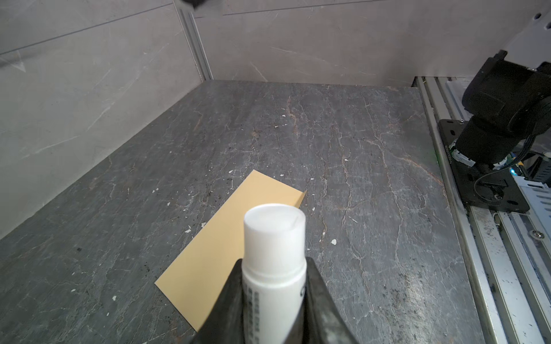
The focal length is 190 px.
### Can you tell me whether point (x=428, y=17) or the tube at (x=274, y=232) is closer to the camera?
The tube at (x=274, y=232).

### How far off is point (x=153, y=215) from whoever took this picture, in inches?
Approximately 13.2 inches.

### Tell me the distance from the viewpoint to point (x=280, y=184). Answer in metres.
Approximately 0.348 metres.

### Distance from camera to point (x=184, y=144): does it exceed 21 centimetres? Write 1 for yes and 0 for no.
1

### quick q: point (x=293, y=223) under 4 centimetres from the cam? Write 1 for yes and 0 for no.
0

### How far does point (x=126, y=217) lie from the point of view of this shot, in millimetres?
Approximately 341 millimetres.

